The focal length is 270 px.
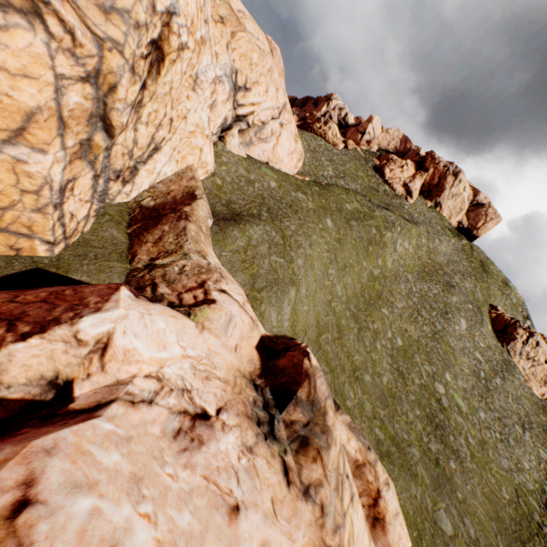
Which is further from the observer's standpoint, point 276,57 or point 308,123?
point 308,123

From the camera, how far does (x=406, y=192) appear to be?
64.3m

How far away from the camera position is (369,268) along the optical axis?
105 feet

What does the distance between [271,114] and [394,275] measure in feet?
80.5

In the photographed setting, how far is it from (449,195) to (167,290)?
7635 cm

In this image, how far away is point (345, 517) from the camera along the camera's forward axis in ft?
34.3

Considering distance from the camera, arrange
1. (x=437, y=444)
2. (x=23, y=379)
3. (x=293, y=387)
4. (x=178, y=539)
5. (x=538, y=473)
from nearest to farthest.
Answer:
1. (x=178, y=539)
2. (x=23, y=379)
3. (x=293, y=387)
4. (x=437, y=444)
5. (x=538, y=473)

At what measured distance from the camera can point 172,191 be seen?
18.0 meters

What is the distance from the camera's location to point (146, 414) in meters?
7.93

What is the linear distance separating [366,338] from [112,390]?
2223 cm

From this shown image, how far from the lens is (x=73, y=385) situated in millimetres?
7250

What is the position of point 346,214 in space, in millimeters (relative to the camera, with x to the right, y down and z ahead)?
(8834, -7181, 33062)

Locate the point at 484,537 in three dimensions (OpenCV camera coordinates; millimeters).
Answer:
(13420, 16796, 17422)

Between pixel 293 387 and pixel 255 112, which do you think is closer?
pixel 293 387

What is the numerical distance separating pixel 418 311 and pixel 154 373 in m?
35.0

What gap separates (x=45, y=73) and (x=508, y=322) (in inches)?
2617

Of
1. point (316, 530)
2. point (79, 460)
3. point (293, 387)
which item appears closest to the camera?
point (79, 460)

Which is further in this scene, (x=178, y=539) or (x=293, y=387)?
(x=293, y=387)

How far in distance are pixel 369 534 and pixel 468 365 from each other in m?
30.3

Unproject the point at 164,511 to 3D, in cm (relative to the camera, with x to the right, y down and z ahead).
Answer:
(-220, 481, 553)

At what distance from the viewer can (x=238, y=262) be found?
58.0 ft

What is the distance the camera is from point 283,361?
47.9 feet

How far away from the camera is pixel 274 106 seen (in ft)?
86.1
